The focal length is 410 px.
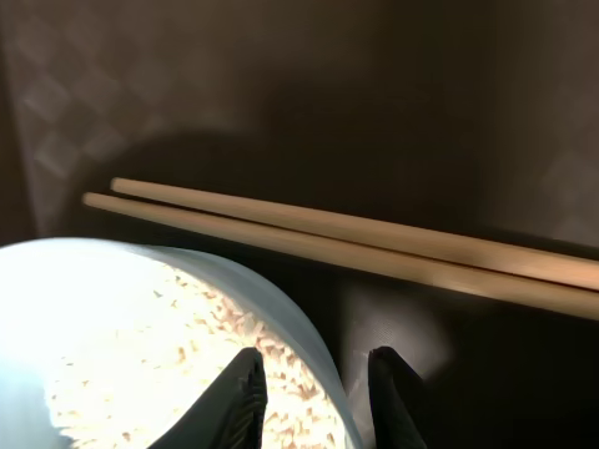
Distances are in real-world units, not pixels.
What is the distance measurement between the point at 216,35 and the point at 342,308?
8.7 cm

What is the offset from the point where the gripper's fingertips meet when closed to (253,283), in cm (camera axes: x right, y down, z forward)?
(-1.5, -1.8, 1.4)

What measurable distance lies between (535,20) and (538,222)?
53mm

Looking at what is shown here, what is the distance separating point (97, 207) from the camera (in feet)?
0.424

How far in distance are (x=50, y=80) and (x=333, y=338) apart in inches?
4.63

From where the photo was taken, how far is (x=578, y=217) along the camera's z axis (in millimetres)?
106

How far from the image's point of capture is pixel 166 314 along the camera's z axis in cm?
12.3

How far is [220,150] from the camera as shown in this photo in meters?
0.121

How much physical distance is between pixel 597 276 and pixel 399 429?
0.254 ft

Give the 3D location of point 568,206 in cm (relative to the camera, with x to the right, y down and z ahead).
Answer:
(7.3, -0.5, 10.6)

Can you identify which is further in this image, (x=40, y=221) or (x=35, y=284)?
(x=40, y=221)

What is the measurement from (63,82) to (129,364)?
89 millimetres

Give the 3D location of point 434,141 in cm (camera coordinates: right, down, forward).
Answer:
(3.7, -2.3, 11.0)

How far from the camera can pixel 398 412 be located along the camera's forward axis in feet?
0.213

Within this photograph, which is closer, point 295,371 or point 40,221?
point 295,371

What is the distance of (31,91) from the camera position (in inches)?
5.06

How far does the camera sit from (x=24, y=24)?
0.126 metres

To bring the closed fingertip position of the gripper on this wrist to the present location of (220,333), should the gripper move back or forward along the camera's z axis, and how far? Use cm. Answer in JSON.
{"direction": "forward", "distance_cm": 2.4}

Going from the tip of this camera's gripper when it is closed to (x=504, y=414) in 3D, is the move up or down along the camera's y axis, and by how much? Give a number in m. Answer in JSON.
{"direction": "down", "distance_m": 0.022}

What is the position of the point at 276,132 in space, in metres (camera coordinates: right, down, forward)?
(-0.006, -0.026, 0.117)

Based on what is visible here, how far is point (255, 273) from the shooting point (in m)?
0.119

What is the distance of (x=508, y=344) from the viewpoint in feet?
0.371

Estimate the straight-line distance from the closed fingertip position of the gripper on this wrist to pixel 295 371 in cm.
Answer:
1.9

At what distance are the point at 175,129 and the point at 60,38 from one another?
45 millimetres
